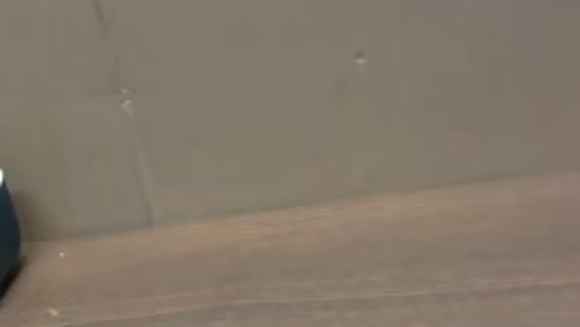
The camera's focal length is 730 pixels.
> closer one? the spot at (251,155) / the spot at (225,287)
spot at (225,287)
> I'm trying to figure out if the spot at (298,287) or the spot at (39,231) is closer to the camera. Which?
spot at (298,287)
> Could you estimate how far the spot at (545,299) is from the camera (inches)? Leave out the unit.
18.1
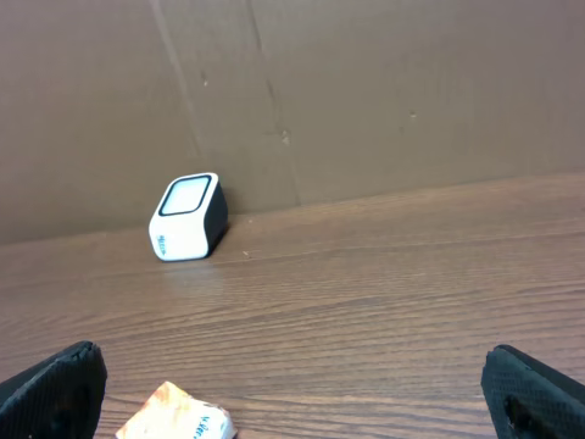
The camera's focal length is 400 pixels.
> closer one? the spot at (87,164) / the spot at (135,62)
spot at (135,62)
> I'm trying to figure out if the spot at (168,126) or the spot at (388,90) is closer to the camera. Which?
spot at (388,90)
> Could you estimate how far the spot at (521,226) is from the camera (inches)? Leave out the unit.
17.9
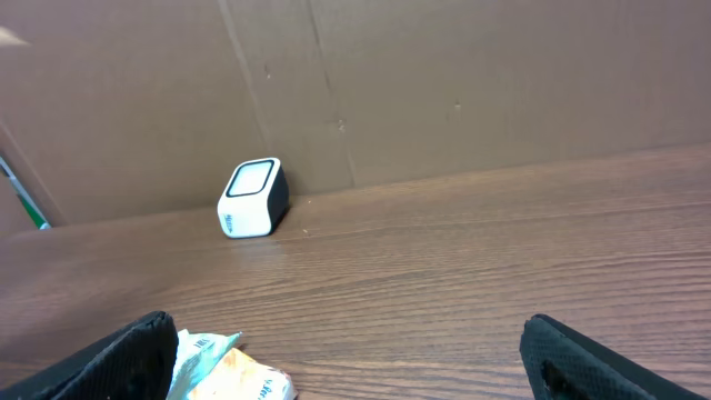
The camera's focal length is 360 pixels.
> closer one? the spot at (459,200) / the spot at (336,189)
spot at (459,200)
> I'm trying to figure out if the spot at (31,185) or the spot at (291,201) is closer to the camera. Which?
spot at (291,201)
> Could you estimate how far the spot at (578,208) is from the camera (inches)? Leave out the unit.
17.5
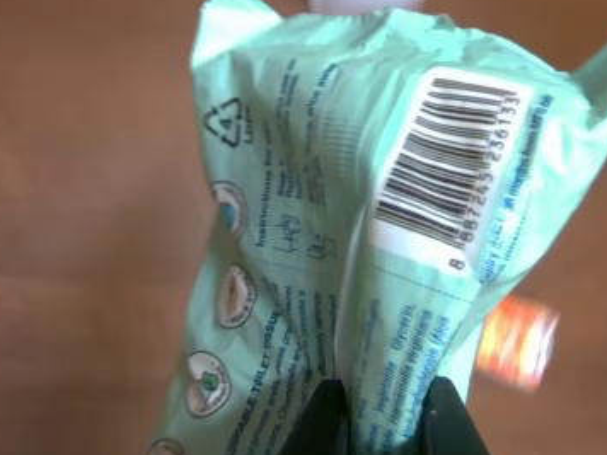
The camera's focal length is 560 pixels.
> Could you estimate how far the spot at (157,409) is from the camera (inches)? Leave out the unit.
15.4
